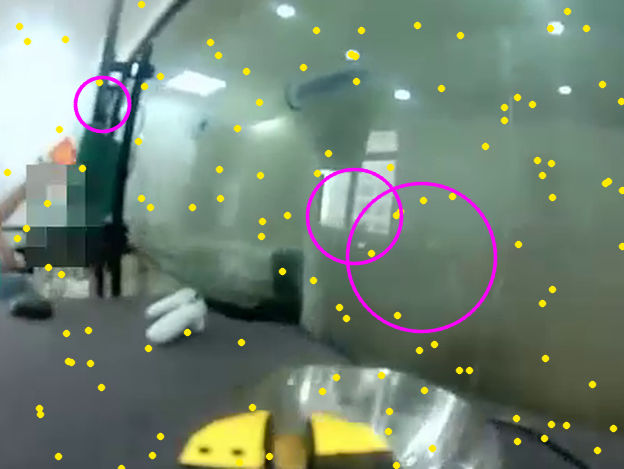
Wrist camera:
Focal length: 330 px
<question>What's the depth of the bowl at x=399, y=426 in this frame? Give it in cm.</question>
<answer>Looks like 23.0cm.</answer>
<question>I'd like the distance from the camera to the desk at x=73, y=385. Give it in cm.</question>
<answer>Maybe 29.3cm.</answer>
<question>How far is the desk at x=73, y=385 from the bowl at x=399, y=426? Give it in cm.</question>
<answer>It comes to 37.8cm.</answer>
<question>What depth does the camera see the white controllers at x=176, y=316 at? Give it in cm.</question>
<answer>About 52.0cm from the camera.</answer>
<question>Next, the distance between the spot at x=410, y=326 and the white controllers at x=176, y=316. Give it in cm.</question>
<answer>roughly 40.9cm</answer>
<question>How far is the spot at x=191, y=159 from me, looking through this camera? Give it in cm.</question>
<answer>About 116.4cm from the camera.</answer>
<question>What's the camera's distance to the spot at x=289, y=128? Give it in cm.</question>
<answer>Around 76.7cm.</answer>
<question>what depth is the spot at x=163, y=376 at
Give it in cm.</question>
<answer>Close to 37.7cm.</answer>
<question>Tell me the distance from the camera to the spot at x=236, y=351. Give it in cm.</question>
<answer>50.5cm or so.</answer>
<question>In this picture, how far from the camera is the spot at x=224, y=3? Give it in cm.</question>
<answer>Roughly 110.1cm.</answer>
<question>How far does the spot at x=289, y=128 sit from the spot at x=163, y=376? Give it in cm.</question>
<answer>Roughly 61.3cm.</answer>
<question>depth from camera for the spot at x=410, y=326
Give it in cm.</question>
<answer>About 53.1cm from the camera.</answer>
